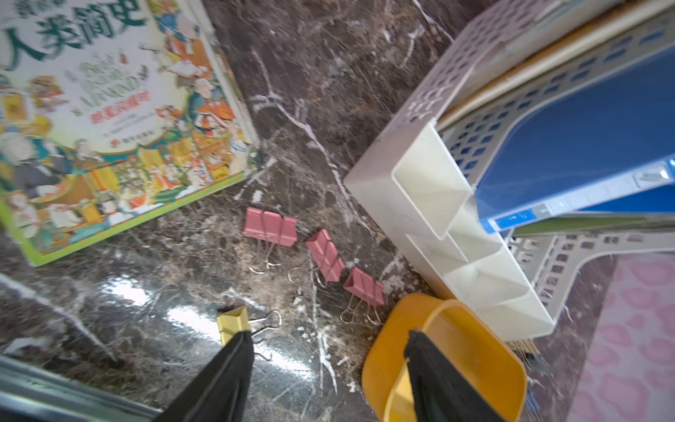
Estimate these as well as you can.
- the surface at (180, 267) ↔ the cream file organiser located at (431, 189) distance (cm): 27.0
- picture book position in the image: (109, 128)
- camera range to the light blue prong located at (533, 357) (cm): no light blue prong in this image
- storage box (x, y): (475, 350)
